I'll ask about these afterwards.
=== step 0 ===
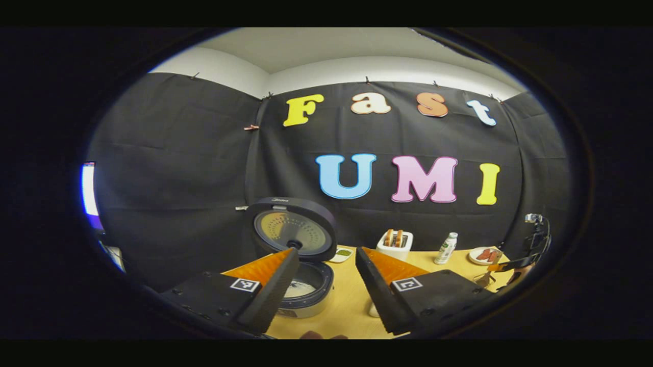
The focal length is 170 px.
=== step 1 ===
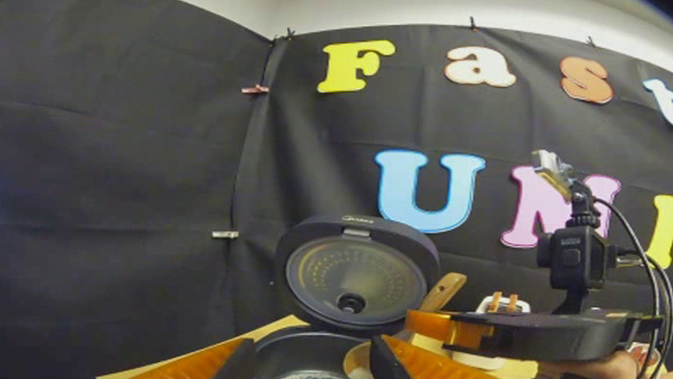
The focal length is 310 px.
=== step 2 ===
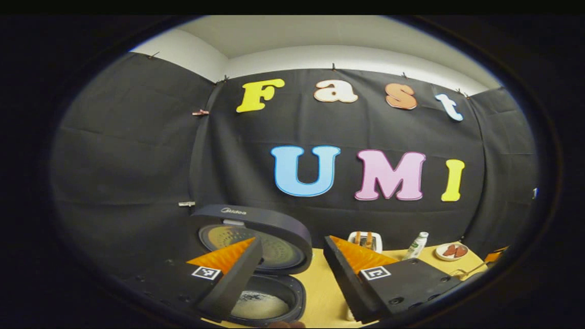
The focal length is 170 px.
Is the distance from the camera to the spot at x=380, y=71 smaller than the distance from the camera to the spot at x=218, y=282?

no

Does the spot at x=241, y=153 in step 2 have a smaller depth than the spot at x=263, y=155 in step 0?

yes

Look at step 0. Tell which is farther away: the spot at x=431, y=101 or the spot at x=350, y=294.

spot at x=431, y=101

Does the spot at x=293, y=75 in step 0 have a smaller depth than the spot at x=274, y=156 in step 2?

no

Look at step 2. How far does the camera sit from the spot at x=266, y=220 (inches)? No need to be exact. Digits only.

8

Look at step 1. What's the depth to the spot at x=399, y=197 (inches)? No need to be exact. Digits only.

40

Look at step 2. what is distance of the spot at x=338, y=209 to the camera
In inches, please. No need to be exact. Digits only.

31

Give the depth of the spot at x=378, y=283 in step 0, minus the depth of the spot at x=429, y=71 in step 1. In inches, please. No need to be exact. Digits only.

-36

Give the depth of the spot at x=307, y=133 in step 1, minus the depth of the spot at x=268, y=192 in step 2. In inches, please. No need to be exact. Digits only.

12

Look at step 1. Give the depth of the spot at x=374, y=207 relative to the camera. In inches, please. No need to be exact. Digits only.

41

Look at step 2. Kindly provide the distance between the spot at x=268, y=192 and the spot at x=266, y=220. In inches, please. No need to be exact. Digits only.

28

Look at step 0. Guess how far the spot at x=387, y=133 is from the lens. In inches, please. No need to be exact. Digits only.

33

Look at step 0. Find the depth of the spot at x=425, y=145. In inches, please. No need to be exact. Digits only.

30

